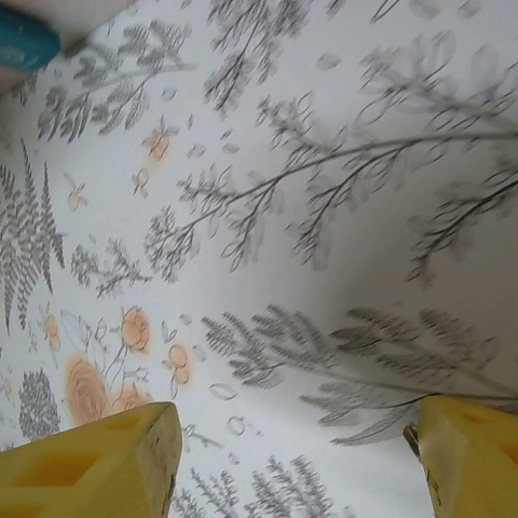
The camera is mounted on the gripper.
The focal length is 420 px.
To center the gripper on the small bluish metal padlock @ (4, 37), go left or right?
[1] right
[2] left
2
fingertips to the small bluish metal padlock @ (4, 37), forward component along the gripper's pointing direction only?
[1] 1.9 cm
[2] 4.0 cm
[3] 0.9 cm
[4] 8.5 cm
4
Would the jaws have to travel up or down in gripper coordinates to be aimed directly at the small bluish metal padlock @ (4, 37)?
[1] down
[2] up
2
